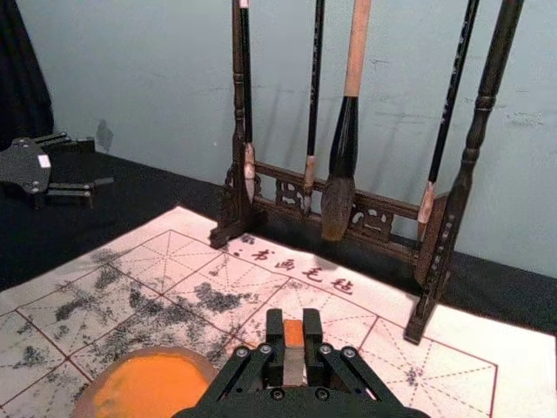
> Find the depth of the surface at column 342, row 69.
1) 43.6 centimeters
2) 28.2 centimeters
1
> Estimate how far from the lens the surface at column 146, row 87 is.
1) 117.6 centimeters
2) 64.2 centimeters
2
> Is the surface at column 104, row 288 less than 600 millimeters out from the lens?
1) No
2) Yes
2
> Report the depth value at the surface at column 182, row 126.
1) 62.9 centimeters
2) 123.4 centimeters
1
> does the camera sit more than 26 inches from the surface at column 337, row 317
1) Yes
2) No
2
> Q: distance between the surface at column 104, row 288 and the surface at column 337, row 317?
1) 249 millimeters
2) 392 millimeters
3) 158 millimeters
1
